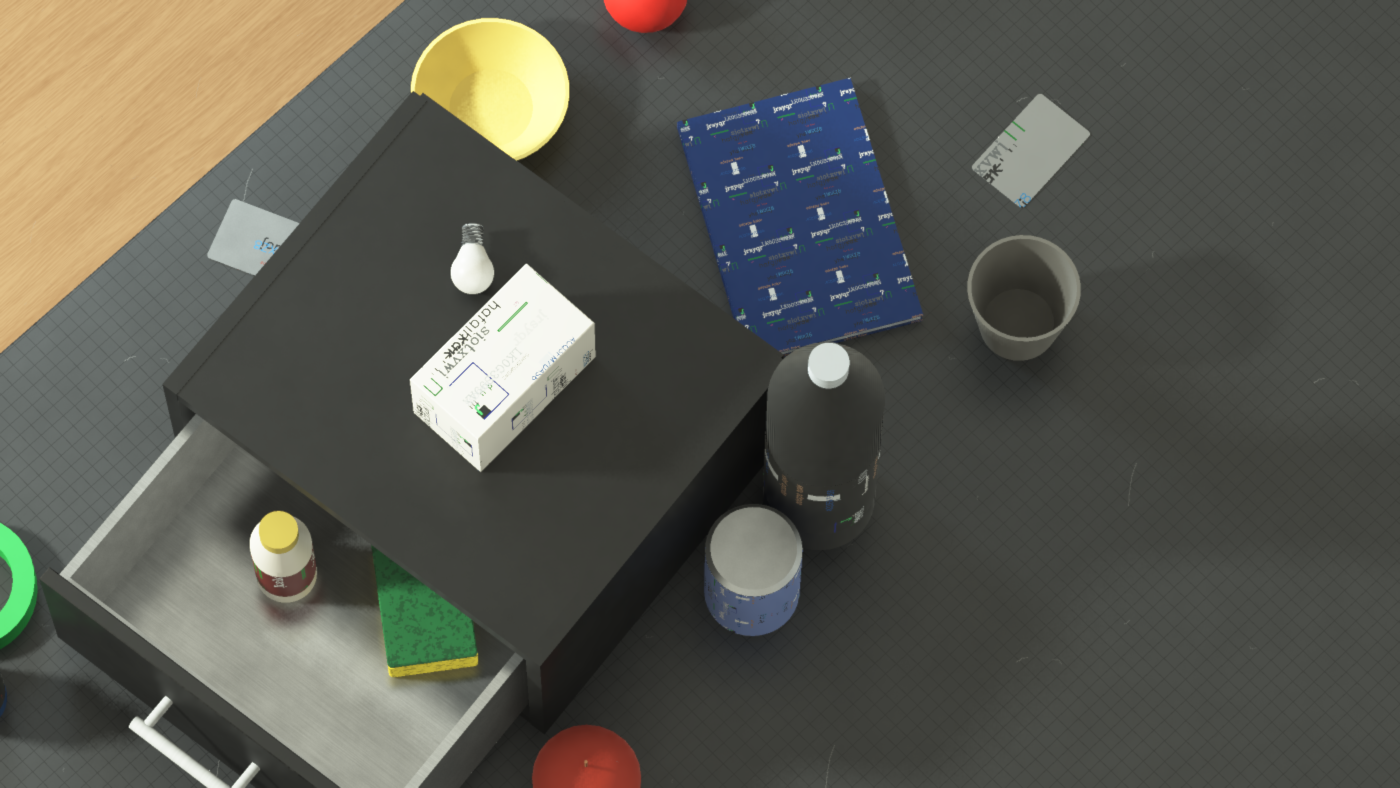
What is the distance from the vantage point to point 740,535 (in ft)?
15.115

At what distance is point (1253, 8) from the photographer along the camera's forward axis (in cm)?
487.4

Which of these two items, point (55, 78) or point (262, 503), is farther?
point (55, 78)

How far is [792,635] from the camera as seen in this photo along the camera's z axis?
4.696m

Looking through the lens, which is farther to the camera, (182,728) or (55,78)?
(55,78)

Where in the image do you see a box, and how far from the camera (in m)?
(503, 367), 4.497 m

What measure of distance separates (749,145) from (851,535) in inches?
13.21

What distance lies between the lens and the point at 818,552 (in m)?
4.718

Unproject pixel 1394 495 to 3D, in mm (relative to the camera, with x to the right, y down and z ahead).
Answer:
(543, 79, 4737)

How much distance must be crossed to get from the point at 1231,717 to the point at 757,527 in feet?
1.316

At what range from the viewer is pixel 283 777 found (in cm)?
453.0

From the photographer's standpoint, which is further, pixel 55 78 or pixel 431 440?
pixel 55 78

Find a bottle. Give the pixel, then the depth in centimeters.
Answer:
(824, 442), 449.3 centimeters

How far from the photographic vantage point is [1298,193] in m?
4.821

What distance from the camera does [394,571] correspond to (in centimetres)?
466.1

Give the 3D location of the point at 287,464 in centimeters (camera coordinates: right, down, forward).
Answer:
(-31.0, 5.3, 455.0)

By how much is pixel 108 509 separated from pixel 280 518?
19.6 centimetres

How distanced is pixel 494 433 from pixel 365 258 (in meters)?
0.196

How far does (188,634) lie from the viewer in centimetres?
467.6
